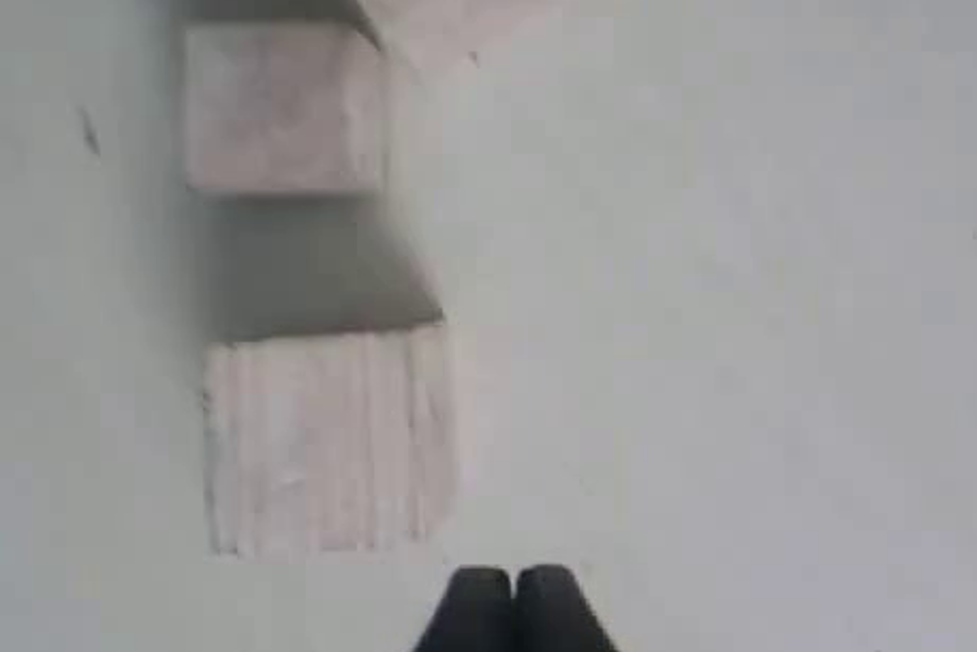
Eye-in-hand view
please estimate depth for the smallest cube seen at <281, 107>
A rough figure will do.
24 centimetres
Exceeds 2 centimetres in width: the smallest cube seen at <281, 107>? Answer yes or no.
Yes
